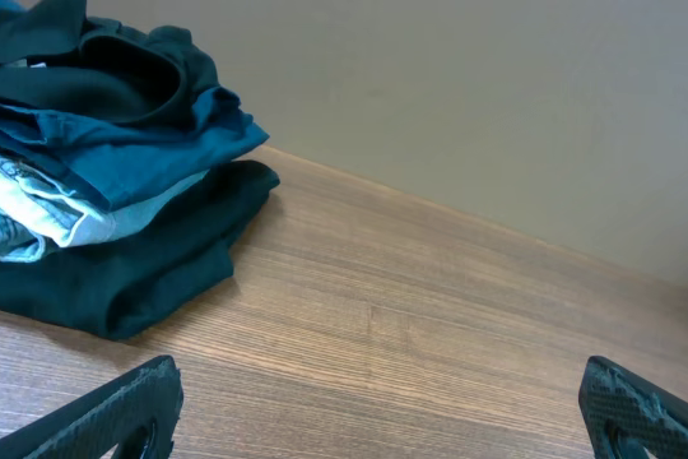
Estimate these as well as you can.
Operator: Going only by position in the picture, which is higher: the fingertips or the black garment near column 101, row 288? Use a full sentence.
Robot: The black garment near column 101, row 288 is higher in the picture.
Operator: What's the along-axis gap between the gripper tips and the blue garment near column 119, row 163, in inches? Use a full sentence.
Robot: The forward offset of the blue garment near column 119, row 163 from the gripper's fingertips along the approach axis is 7.1 in.
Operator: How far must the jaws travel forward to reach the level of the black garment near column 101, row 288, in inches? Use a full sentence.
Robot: Along the gripper's pointing direction, the black garment near column 101, row 288 lies ahead of the fingertips by 5.2 in.
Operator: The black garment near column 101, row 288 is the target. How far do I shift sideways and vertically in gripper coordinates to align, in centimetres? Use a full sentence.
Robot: Aligning the claw with the black garment near column 101, row 288 in gripper coordinates takes 16.8 cm left and 6.7 cm down.
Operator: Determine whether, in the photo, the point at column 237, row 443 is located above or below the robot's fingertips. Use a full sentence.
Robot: In the photo, the point at column 237, row 443 is below the robot's fingertips.
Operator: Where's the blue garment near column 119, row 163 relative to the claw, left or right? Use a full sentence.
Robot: To center on the blue garment near column 119, row 163, the arm must translate left.
